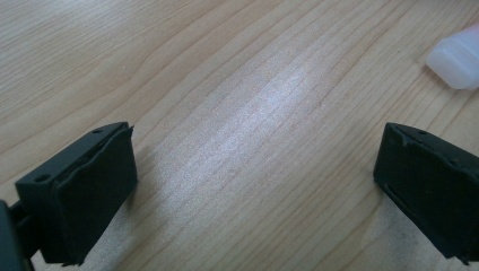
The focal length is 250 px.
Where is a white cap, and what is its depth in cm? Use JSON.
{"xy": [453, 59], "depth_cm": 10.5}
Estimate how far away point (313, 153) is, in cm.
10.1
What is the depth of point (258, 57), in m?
0.119
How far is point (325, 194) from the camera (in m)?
0.095
